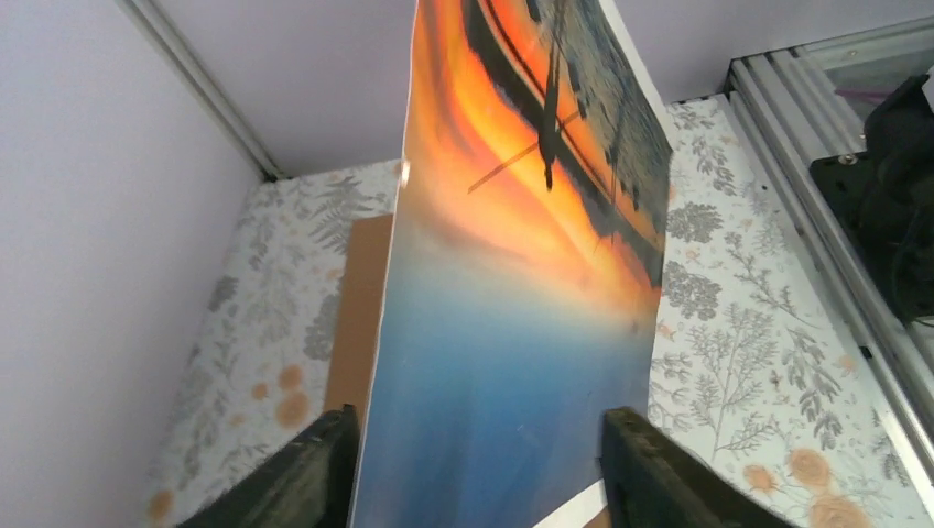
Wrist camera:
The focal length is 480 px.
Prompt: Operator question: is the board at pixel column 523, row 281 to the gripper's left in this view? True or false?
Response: False.

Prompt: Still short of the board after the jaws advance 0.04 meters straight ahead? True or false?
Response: True.

